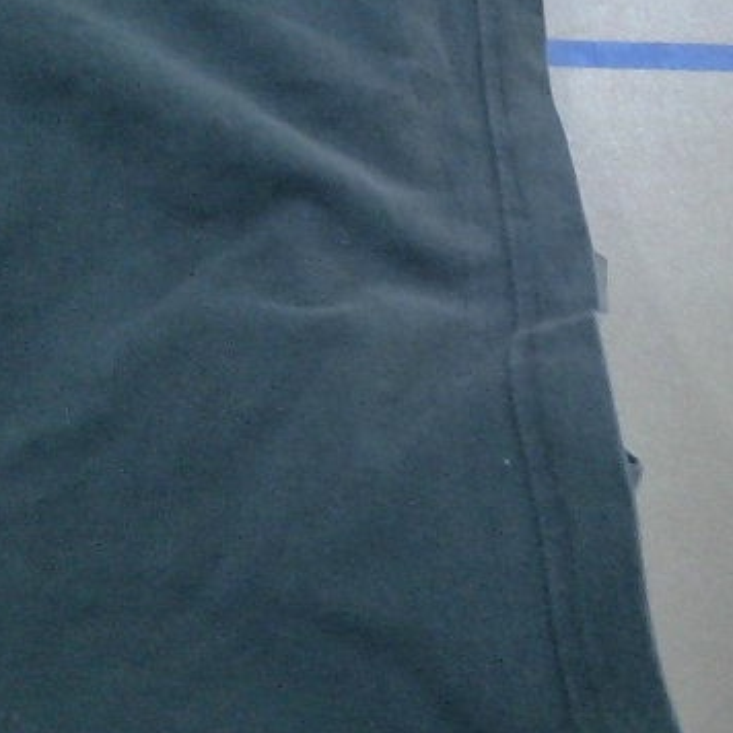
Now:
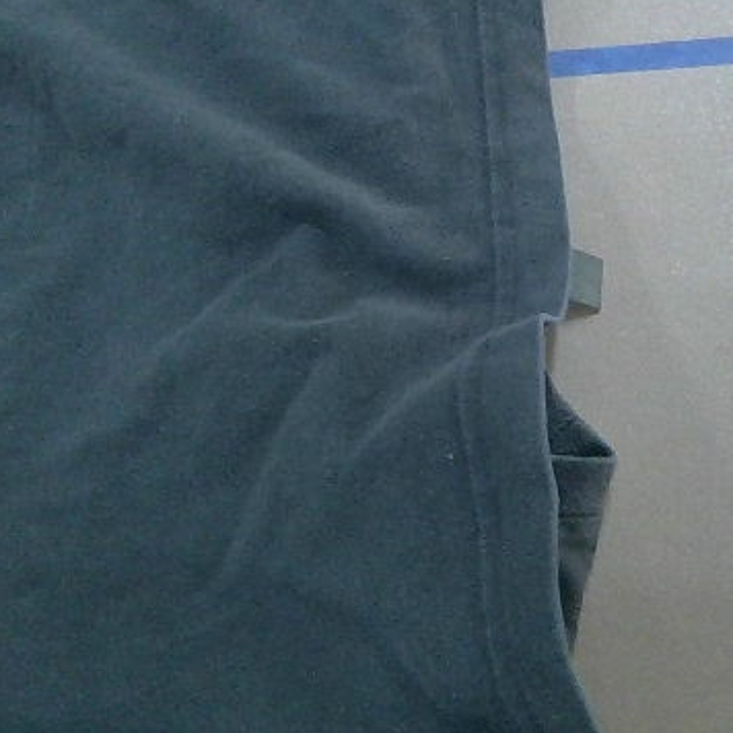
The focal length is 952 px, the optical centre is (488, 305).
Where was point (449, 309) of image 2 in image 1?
[466, 303]
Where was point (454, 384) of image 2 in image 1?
[505, 383]
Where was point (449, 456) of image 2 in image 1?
[506, 461]
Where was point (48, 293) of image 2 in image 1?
out of view
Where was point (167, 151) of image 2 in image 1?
[125, 105]
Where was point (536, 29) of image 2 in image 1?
[536, 14]
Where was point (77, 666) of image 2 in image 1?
[32, 707]
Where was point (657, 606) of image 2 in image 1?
[682, 615]
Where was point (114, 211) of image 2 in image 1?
[55, 169]
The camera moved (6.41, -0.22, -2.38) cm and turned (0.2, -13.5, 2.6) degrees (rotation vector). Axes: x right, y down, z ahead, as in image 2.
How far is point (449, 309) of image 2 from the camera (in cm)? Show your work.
Same point in image 1: (466, 303)
Lens distortion: small
Without the rotation = (466, 303) rotated by (-0.2, 13.5, -2.6) degrees = (693, 302)
Disparity in x = 693 - 449 = 244 px
Pixels from centre = 693 - 488 = 205 px
Depth = (focal length * move right - pixels from centre * move ahead) / disparity = (952 * 6.41 - 205 * (-2.38)) / 244 = (6102.32 - (-487.9)) / 244 = 6590.22 / 244 = 27.0 cm
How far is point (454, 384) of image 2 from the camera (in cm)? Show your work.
Same point in image 1: (505, 383)
Lens distortion: small
Without the rotation = (505, 383) rotated by (-0.2, 13.5, -2.6) degrees = (738, 383)
Disparity in x = 738 - 454 = 284 px
Pixels from centre = 738 - 488 = 250 px
Depth = (focal length * move right - pixels from centre * move ahead) / disparity = (952 * 6.41 - 250 * (-2.38)) / 284 = (6102.32 - (-595)) / 284 = 6697.32 / 284 = 23.6 cm
